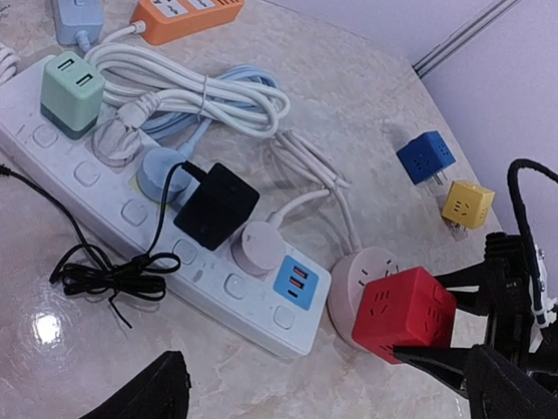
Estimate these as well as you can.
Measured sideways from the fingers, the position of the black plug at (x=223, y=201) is 5.6 cm to the left.
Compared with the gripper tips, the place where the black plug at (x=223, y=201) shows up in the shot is higher.
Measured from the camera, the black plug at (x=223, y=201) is 19.7 cm away.
